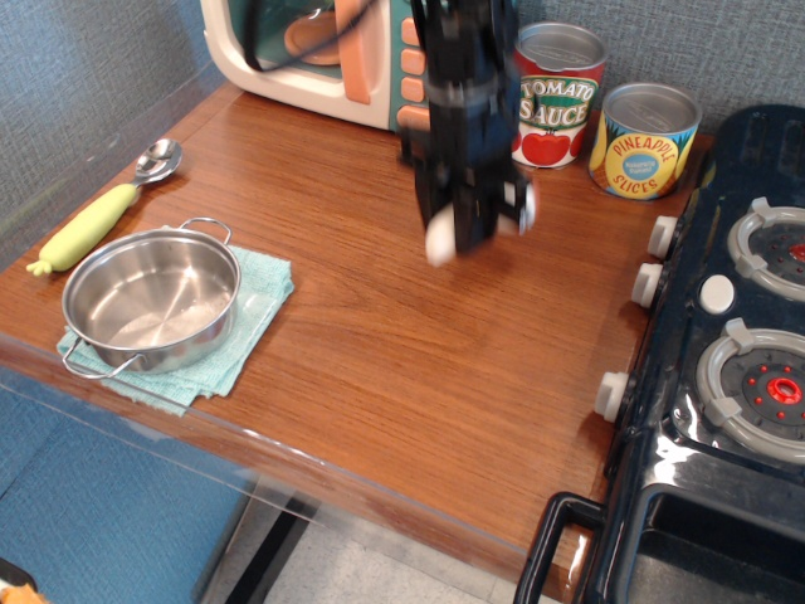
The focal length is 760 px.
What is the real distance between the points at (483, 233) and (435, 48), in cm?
11.9
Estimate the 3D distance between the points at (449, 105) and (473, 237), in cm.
8.0
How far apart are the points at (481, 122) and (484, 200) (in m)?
0.044
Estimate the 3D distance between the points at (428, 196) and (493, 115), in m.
0.066
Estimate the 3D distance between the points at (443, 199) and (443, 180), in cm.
1.8
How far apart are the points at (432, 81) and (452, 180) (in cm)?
6.6
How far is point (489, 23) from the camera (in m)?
0.386
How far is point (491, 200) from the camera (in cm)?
43.1
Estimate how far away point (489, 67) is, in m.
0.404
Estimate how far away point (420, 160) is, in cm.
45.8
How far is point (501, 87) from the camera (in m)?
0.412
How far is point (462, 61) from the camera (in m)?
0.388
